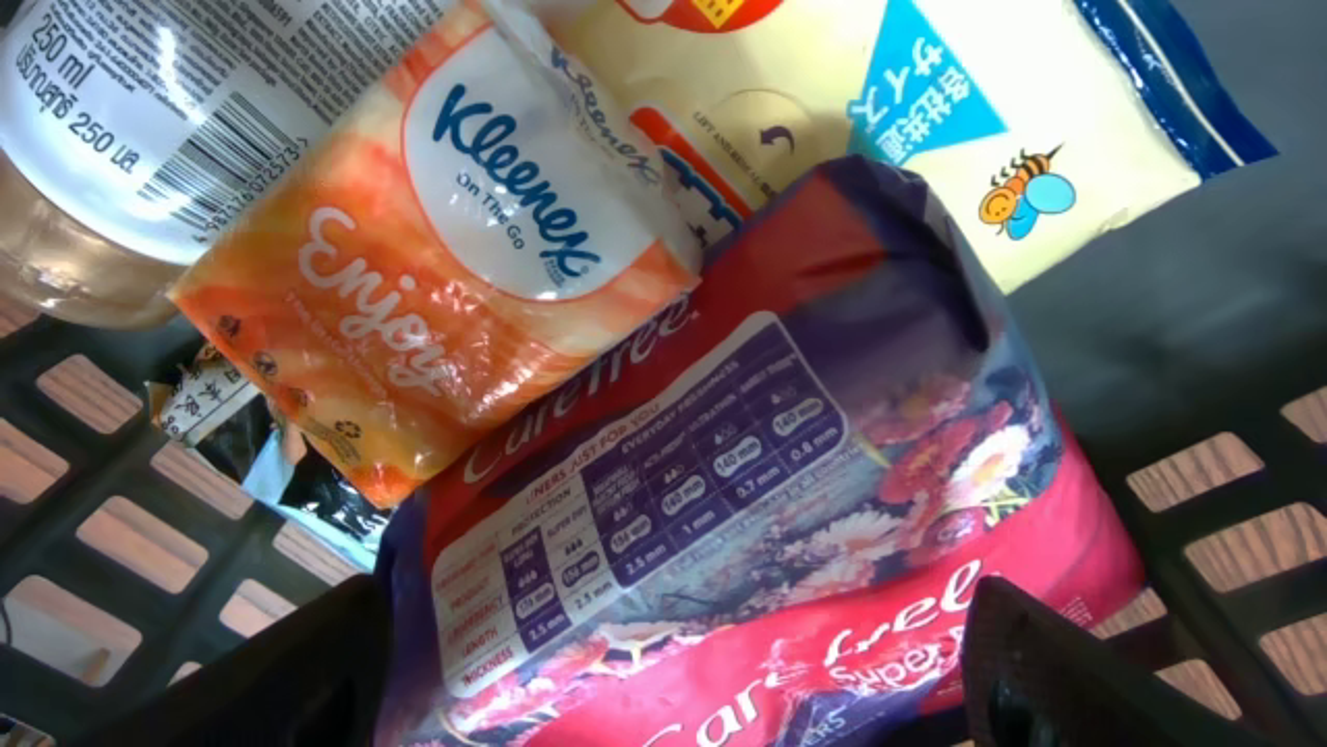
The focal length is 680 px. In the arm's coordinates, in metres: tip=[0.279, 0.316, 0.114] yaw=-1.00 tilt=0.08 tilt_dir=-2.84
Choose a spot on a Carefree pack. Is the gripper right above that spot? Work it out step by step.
Carefree pack: at (724, 499)
Where the gripper would land: (660, 612)
Error right in the image ≈ 0.009 m
Error up in the image ≈ 0.017 m
Image right, in the arm's axes = (cos(yaw), sin(yaw)) = (cos(-1.00), sin(-1.00)) = (0.540, -0.841)
Image up, in the arm's axes = (-sin(yaw), cos(yaw)) = (0.841, 0.540)
Move = error right · image right + error up · image up = 0.009 · (0.540, -0.841) + 0.017 · (0.841, 0.540) = (0.019, 0.002) m
New position = tip + move = (0.279, 0.316) + (0.019, 0.002) = (0.298, 0.318) m
Length of the move = √(0.019² + 0.002²) = 0.019 m
Lined up (within 0.02 m)? 0.019 < 0.02, so yes
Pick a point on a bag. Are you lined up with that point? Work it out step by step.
Bag: at (892, 104)
Where the gripper would land: (660, 612)
Error right in the image ≈ 0.038 m
Error up in the image ≈ 0.059 m
Image right, in the arm's axes = (cos(yaw), sin(yaw)) = (cos(-1.00), sin(-1.00)) = (0.540, -0.841)
Image up, in the arm's axes = (-sin(yaw), cos(yaw)) = (0.841, 0.540)
Move = error right · image right + error up · image up = 0.038 · (0.540, -0.841) + 0.059 · (0.841, 0.540) = (0.070, 0.000) m
New position = tip + move = (0.279, 0.316) + (0.070, 0.000) = (0.349, 0.316) m
Length of the move = √(0.070² + 0.000²) = 0.070 m
Lined up (within 0.02 m)? 0.070 ≥ 0.02, so no
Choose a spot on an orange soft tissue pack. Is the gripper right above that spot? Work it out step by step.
Orange soft tissue pack: at (448, 270)
Where the gripper would land: (660, 612)
Error right in the image ≈ -0.032 m
Error up in the image ≈ 0.041 m
Image right, in the arm's axes = (cos(yaw), sin(yaw)) = (cos(-1.00), sin(-1.00)) = (0.540, -0.841)
Image up, in the arm's axes = (-sin(yaw), cos(yaw)) = (0.841, 0.540)
Move = error right · image right + error up · image up = -0.032 · (0.540, -0.841) + 0.041 · (0.841, 0.540) = (0.017, 0.049) m
New position = tip + move = (0.279, 0.316) + (0.017, 0.049) = (0.296, 0.365) m
Length of the move = √(0.017² + 0.049²) = 0.052 m
Lined up (within 0.02 m)? 0.052 ≥ 0.02, so no
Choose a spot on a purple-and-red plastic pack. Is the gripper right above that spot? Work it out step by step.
Purple-and-red plastic pack: at (768, 517)
Where the gripper would land: (660, 612)
Error right in the image ≈ 0.014 m
Error up in the image ≈ 0.016 m
Image right, in the arm's axes = (cos(yaw), sin(yaw)) = (cos(-1.00), sin(-1.00)) = (0.540, -0.841)
Image up, in the arm's axes = (-sin(yaw), cos(yaw)) = (0.841, 0.540)
Move = error right · image right + error up · image up = 0.014 · (0.540, -0.841) + 0.016 · (0.841, 0.540) = (0.021, -0.003) m
New position = tip + move = (0.279, 0.316) + (0.021, -0.003) = (0.300, 0.313) m
Length of the move = √(0.021² + (-0.003)²) = 0.021 m
Lined up (within 0.02 m)? 0.021 ≥ 0.02, so no
